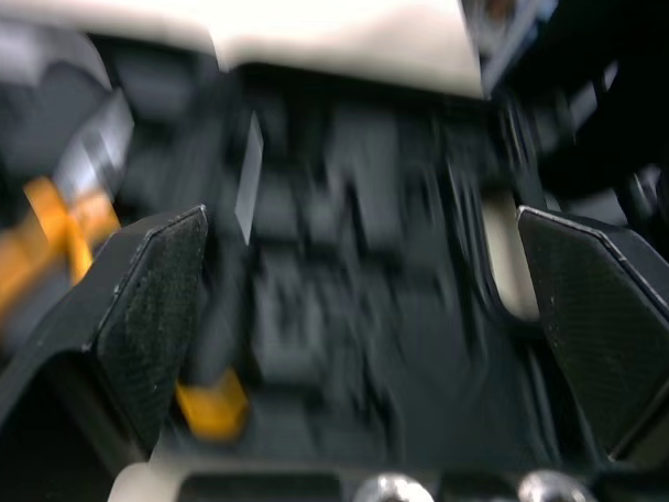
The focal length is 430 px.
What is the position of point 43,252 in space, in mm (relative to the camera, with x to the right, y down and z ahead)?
(-127, 1, 188)

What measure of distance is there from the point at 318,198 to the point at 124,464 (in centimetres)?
18.0

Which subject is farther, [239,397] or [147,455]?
[239,397]

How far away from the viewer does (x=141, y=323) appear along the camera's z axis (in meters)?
0.065

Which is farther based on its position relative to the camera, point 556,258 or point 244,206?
point 244,206

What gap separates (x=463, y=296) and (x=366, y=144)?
110 millimetres

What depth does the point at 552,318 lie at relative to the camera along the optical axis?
84 millimetres

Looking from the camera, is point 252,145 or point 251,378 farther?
point 252,145

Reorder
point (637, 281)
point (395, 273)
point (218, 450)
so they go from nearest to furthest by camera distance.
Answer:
point (637, 281) < point (218, 450) < point (395, 273)

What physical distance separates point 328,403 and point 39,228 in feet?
0.496

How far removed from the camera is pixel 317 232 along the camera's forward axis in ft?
0.724

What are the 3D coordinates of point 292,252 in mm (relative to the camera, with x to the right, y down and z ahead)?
(-20, 1, 210)

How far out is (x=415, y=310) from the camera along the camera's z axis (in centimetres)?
20.7

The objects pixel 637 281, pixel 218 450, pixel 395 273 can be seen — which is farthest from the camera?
pixel 395 273

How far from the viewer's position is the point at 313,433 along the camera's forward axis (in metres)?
0.167

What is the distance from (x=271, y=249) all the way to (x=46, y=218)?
104 mm

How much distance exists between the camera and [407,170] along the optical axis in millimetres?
256

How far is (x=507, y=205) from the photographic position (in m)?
0.254

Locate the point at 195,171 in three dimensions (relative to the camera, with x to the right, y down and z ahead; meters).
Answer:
(-0.074, -0.042, 0.229)

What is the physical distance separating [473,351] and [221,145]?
172mm

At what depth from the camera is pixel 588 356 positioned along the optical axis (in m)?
0.073

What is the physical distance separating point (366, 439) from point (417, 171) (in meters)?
0.154

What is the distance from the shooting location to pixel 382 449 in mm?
168
